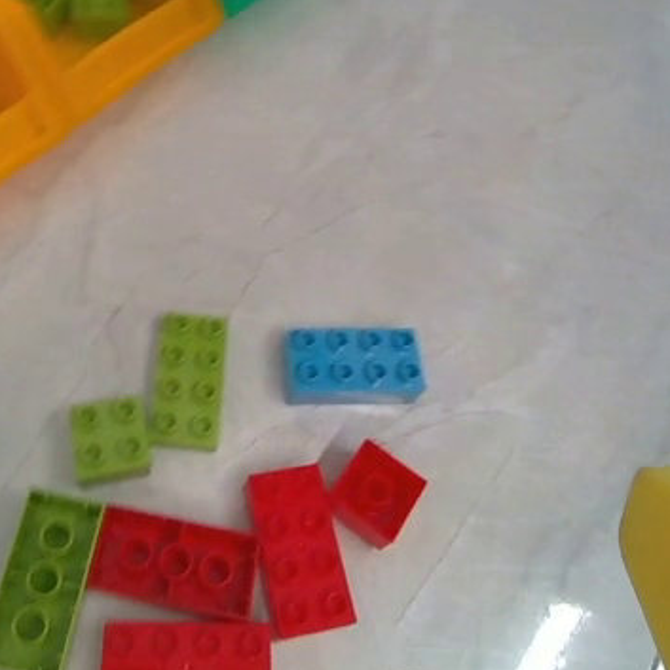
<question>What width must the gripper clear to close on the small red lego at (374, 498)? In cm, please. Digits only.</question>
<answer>3.1</answer>
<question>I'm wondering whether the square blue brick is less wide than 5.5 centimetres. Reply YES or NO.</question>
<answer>YES</answer>
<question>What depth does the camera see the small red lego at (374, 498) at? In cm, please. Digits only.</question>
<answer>31.6</answer>
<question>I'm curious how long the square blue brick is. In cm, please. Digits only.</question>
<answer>6.3</answer>
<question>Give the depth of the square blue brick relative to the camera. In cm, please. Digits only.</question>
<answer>34.2</answer>
